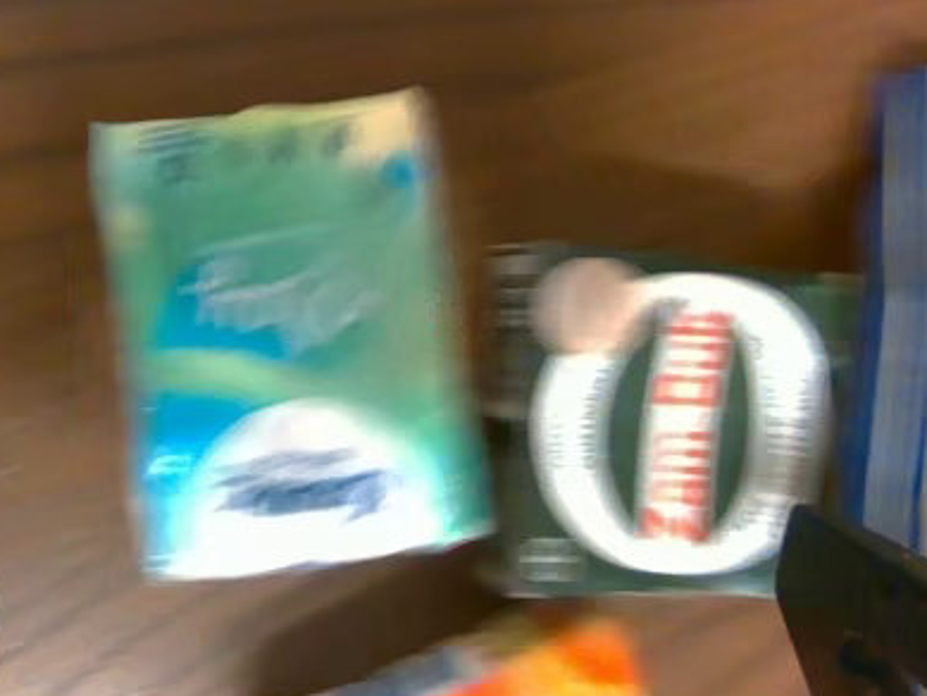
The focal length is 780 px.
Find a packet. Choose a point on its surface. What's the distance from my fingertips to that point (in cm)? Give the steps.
Where the fingertips would meet: pixel (358, 592), depth: about 9.5 cm
Packet: pixel (677, 361), depth: about 13.5 cm
Forward = object depth - fingertip depth = 13.5 - 9.5 = 4.0 cm
Right of the fingertips: about 5.6 cm
Down from the fingertips: about -2.6 cm
Straight-line distance = sqrt(forward^2 + right^2 + down^2) = sqrt(4.0^2 + 5.6^2 + (-2.6)^2) = 7.4 cm
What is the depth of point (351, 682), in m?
0.150
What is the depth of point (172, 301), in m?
0.124
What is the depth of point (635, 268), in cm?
13.5
